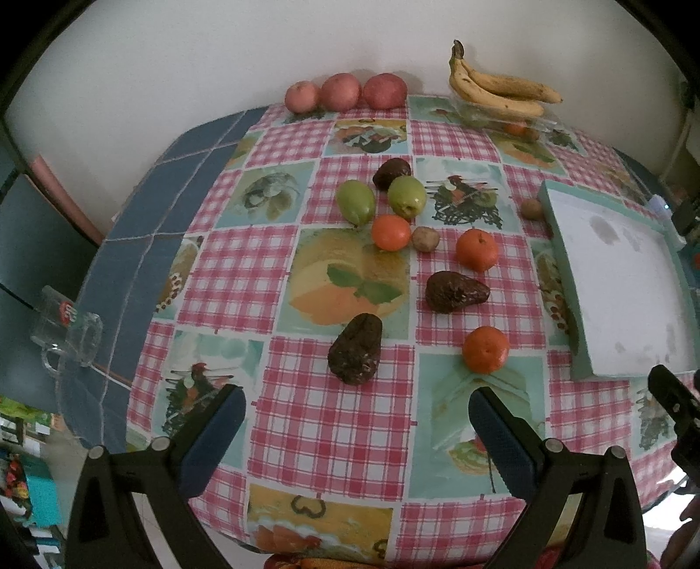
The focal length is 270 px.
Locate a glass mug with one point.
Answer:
(70, 333)

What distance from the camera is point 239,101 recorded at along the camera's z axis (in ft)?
1.48

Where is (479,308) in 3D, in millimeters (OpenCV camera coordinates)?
(110, 1, 220)

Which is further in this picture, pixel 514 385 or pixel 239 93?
pixel 239 93

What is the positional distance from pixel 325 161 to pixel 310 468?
35.4 centimetres

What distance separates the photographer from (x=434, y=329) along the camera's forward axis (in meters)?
0.22

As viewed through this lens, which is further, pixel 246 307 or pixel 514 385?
pixel 246 307

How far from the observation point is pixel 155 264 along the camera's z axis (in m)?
0.29

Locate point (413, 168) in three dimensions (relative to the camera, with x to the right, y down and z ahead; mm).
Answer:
(74, -175, 301)

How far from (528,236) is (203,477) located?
0.33 m

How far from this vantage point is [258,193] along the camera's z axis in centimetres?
31.7

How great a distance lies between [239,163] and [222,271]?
21.3 cm

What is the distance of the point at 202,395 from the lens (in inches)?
8.33

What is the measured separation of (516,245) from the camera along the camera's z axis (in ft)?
0.79

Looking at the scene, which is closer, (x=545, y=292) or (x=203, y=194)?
(x=545, y=292)

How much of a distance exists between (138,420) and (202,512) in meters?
0.12

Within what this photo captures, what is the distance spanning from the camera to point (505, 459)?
70 millimetres

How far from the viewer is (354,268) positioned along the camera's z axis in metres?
0.25
